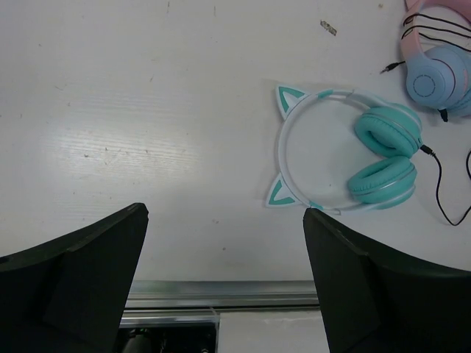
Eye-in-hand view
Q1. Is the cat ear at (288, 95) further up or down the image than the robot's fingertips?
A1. In the image, the cat ear at (288, 95) appears further up.

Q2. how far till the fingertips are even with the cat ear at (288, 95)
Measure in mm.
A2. Roughly 262 millimeters.

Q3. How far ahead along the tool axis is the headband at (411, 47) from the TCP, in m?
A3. Something like 0.344 meters.

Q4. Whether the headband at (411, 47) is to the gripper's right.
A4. yes

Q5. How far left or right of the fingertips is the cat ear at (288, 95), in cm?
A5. Roughly 7.8 centimeters to the right for the cat ear at (288, 95).

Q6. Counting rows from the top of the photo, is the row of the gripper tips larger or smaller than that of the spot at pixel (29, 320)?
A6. The row number is smaller for the gripper tips.

